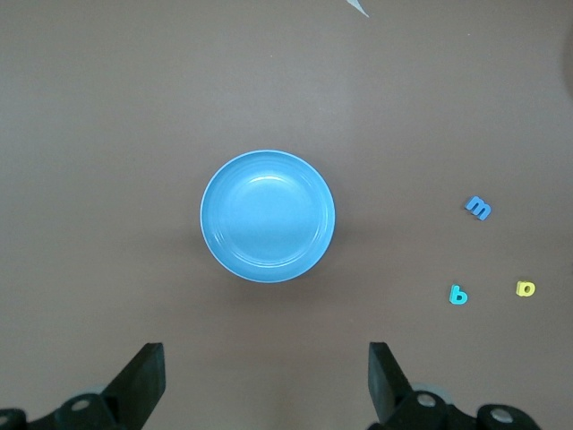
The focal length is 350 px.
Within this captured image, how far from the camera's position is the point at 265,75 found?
50.0cm

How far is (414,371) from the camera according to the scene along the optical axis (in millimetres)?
579

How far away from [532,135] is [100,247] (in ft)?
2.241

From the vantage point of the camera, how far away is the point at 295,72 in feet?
1.641

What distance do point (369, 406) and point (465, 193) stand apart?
0.387m

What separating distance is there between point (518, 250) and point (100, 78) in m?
0.689

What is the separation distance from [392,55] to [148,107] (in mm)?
363

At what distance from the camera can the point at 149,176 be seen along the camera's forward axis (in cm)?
52.1

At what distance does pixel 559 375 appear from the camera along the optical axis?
0.585 metres

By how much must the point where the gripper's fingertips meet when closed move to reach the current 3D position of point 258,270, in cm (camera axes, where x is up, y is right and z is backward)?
(-1.6, -3.7, -36.5)

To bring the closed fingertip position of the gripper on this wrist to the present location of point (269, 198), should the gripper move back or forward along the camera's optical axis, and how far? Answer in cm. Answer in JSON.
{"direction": "forward", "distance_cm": 36.0}

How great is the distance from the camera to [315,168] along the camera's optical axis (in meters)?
0.522

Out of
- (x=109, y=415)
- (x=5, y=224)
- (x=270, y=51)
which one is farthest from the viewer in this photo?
(x=5, y=224)

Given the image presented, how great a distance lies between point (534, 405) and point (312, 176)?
0.552 meters

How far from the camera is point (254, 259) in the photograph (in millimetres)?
534

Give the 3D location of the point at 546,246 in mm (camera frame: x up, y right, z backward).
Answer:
(-44, 410, -548)

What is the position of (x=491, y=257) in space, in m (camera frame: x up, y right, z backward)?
(-0.062, 0.323, -0.549)

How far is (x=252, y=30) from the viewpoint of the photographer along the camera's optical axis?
490mm

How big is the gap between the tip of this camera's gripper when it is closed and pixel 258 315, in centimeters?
40.8

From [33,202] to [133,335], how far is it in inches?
10.13

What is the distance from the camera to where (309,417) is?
23.27 inches

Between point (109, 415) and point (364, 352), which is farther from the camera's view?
point (364, 352)

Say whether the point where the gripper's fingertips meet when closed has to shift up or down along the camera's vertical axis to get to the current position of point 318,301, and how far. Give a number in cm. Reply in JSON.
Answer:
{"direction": "down", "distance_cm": 7.0}

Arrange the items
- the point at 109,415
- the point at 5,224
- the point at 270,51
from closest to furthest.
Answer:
the point at 109,415
the point at 270,51
the point at 5,224

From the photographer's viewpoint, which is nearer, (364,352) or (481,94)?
(481,94)

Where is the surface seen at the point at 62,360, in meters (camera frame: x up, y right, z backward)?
(-0.234, -0.375, -0.567)

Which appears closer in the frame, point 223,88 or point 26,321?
point 223,88
